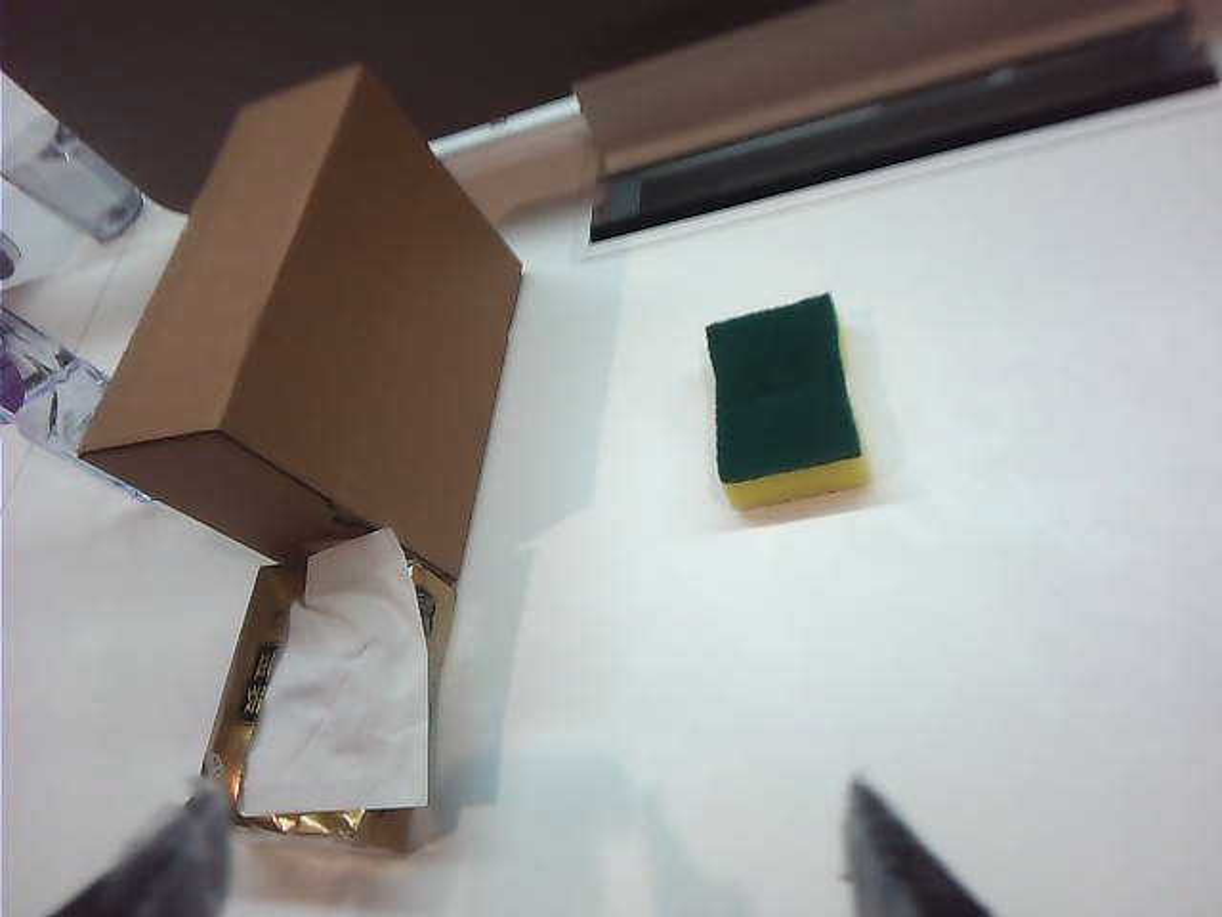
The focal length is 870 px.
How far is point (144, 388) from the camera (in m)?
0.39
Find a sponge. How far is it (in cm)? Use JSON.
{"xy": [787, 430], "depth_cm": 42.4}
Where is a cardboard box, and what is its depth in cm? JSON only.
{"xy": [298, 400], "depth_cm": 39.5}
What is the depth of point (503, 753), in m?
0.43
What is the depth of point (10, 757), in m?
0.56
